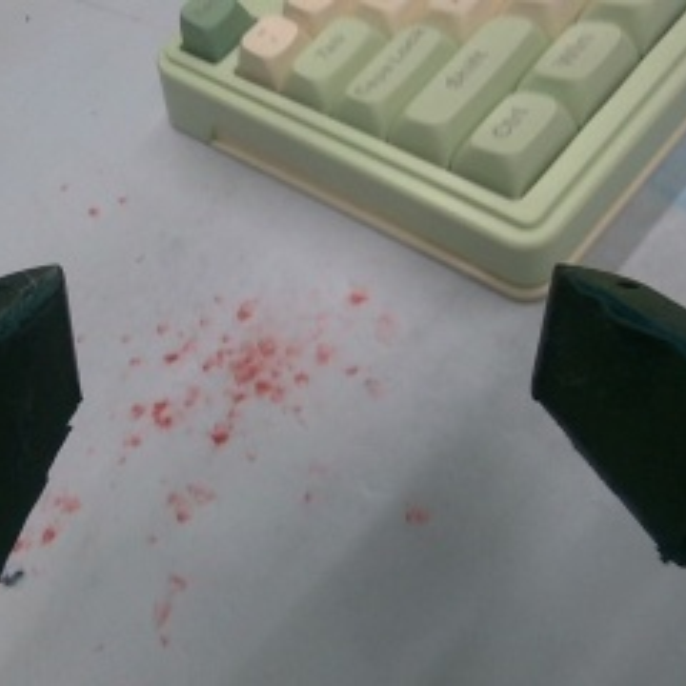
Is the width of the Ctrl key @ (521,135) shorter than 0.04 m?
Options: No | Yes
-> Yes
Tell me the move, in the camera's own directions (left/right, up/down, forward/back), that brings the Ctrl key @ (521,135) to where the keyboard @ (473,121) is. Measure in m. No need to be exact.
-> 0.01 m left; 0.01 m up; 0.01 m forward
